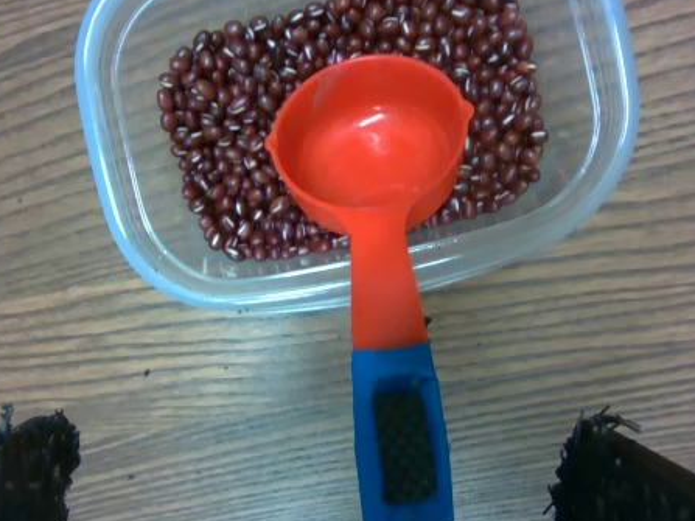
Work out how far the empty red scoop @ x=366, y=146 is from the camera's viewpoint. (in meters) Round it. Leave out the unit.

0.19

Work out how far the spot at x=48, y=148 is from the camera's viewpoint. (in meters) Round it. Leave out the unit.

0.23

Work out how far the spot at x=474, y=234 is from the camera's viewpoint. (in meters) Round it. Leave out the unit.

0.15

